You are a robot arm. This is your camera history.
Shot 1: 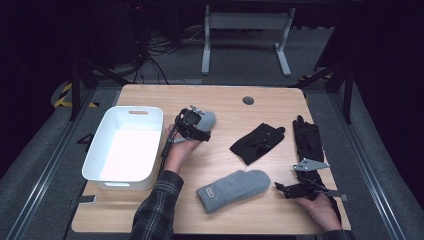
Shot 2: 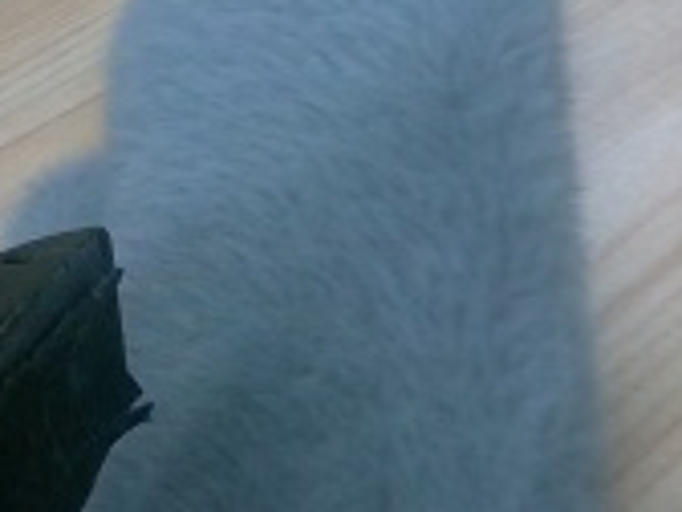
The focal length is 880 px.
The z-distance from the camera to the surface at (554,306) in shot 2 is 14 centimetres.
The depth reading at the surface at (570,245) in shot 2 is 15 centimetres.
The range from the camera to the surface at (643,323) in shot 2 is 15 centimetres.
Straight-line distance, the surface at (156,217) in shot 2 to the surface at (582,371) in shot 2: 8 centimetres.
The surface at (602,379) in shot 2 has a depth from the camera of 14 centimetres.
